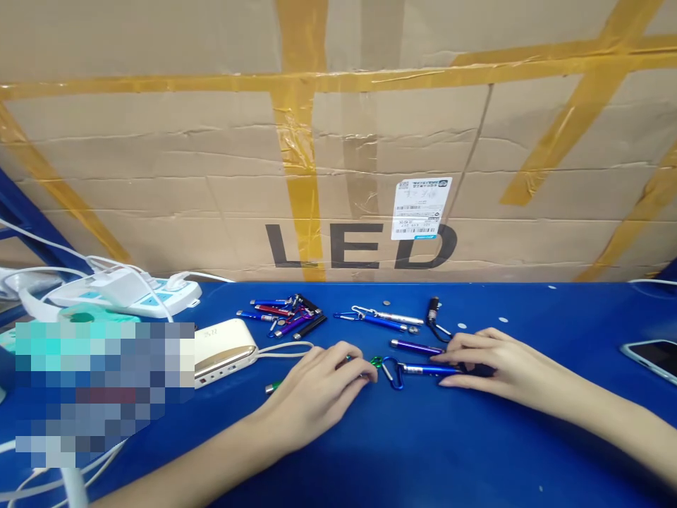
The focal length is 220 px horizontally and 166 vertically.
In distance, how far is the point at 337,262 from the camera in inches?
16.78

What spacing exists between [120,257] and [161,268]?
75 millimetres

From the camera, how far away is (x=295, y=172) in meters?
0.317

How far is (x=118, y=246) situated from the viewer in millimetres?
404

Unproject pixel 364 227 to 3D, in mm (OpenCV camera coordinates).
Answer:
(43, -59, 380)

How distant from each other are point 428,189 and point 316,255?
234 millimetres

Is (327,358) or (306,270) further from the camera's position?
(306,270)

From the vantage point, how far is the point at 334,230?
1.260 ft

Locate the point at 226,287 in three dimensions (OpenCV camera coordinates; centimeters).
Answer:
(-23.1, 9.0, 45.0)

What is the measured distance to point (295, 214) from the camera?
367 millimetres

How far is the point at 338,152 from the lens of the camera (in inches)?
11.79

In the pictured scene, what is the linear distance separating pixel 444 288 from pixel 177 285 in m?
0.490

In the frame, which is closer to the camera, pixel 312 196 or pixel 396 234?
pixel 312 196

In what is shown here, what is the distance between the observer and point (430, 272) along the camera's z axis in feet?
1.430

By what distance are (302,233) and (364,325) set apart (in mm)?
223

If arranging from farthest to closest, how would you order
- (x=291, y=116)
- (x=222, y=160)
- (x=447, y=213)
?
(x=447, y=213) > (x=222, y=160) > (x=291, y=116)

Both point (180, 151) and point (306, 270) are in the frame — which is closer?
point (180, 151)

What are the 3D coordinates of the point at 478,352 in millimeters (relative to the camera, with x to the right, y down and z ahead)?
(140, 131, 226)

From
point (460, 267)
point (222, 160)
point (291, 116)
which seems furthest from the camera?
point (460, 267)

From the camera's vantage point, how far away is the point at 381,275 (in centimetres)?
44.2

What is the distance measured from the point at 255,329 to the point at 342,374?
7.05 inches

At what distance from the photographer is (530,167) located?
30.4cm

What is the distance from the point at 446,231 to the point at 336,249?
19.2 cm
